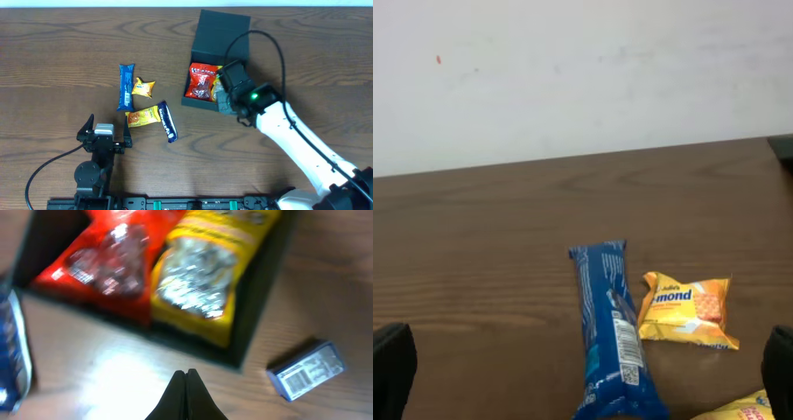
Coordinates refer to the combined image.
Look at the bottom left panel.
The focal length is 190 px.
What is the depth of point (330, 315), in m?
0.235
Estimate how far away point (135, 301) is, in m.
0.186
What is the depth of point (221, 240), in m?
0.173
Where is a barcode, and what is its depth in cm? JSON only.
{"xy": [298, 373], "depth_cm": 21.0}
